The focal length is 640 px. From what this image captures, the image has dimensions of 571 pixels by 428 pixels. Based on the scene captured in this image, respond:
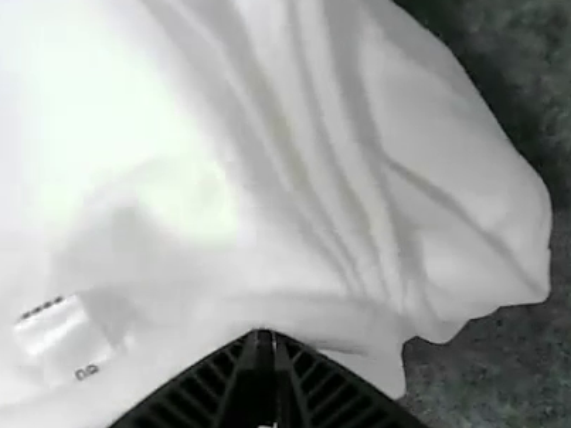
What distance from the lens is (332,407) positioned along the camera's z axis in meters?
0.106

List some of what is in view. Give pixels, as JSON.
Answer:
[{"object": "white shirt", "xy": [218, 125]}]

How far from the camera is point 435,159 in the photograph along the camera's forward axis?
132 millimetres

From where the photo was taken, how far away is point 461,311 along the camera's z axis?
0.140 metres

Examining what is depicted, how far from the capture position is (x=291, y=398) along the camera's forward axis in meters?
0.114

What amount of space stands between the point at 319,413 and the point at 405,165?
0.179ft

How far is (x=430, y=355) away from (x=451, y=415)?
0.021 m

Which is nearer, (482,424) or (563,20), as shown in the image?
(563,20)

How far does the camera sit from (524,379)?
17.0cm

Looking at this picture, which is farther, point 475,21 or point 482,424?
point 482,424

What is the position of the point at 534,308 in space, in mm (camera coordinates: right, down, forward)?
(63, 24, 162)

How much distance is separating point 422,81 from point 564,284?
68 mm

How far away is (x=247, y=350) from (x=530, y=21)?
3.55 inches

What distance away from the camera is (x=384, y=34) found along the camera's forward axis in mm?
127

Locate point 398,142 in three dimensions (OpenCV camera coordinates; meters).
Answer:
(0.023, -0.015, 0.131)

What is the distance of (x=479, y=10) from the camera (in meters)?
0.137

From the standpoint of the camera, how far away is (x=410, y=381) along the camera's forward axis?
171 mm

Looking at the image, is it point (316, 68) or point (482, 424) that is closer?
point (316, 68)
